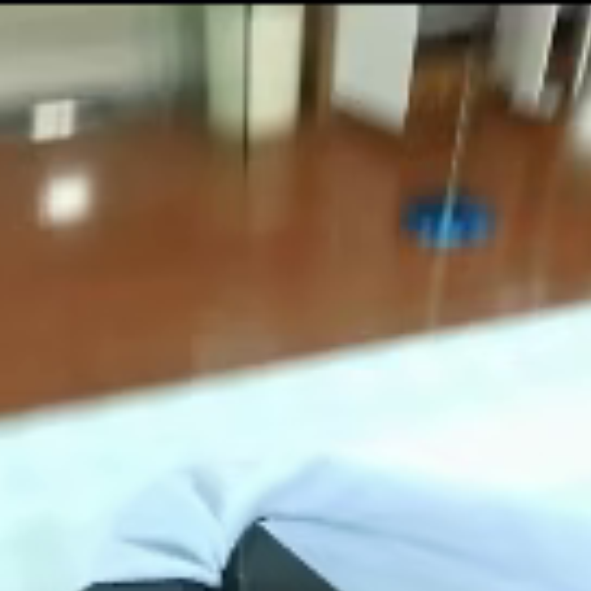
Q: What's the z-distance of the point at (506, 341) from the camera? Reply in plain English.
A: 46 in or so.
Q: Which is the more distant of the point at (45, 575) and the point at (180, 441)? Reply in plain English.
A: The point at (180, 441), it's more distant.
Q: What depth does the camera see the point at (54, 488) at? Reply in plain English.
A: Estimated at 37 in.
